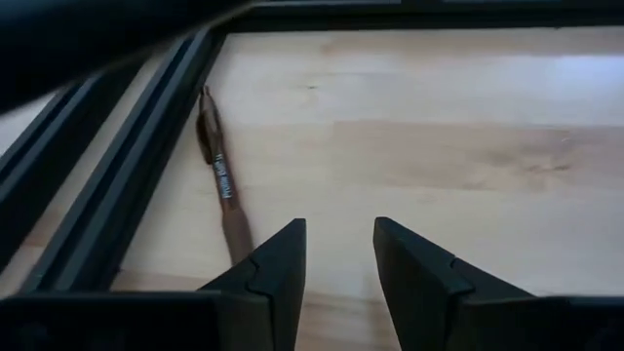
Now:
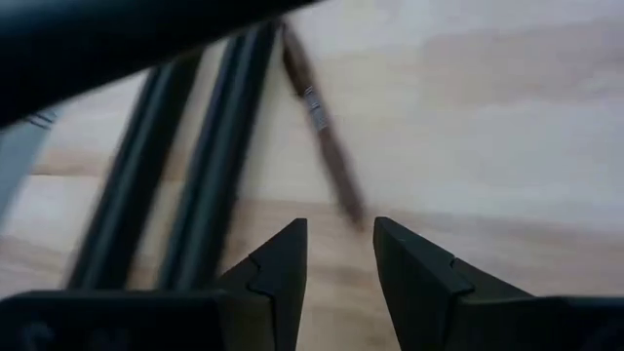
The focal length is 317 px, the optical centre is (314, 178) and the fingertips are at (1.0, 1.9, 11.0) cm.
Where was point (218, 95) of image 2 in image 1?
[119, 145]
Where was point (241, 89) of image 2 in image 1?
[146, 142]
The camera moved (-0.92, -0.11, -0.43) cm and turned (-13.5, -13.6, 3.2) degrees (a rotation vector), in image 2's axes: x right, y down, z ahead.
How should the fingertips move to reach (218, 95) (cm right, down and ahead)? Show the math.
In image 1: (119, 145)
Lens distortion: small, but the point shifts too little to triangulate reliably
Depth ≈ 17.7 cm
Right of the camera = (x − centre x) × depth / focal length = (218 − 314) × 17.7 / 317 = -5.4 cm
Down from the camera = (y − centre y) × depth / focal length = (95 − 178) × 17.7 / 317 = -4.6 cm
Offset = (right, down, depth) − fingertips = (-5.4, -4.6, 17.7) − (1.0, 1.9, 11.0) = (-6.4, -6.5, 6.7) cm
Would the fingertips close on that exact spot? no
